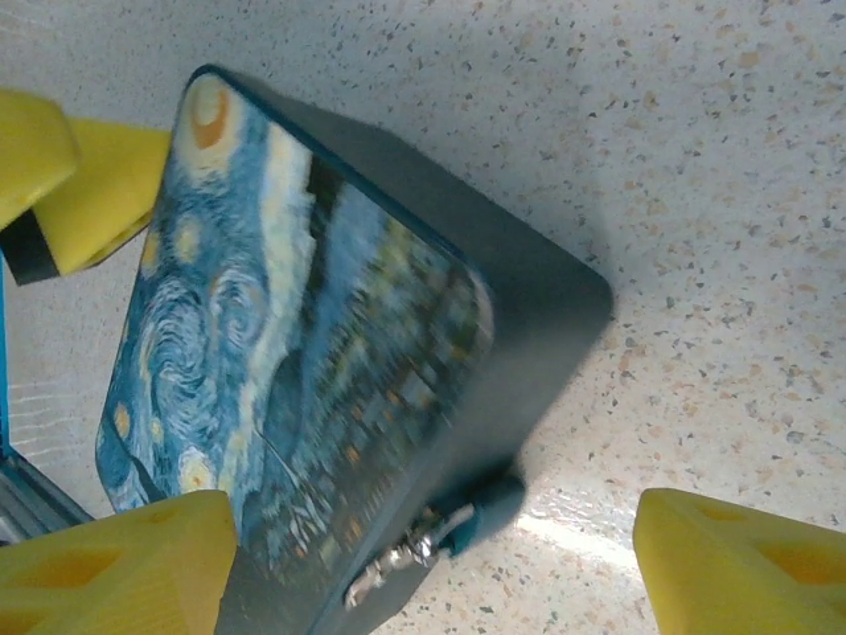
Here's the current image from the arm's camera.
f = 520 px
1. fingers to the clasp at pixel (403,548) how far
The gap is 0.057 m.
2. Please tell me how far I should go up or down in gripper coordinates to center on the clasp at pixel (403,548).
It's 0.046 m down.
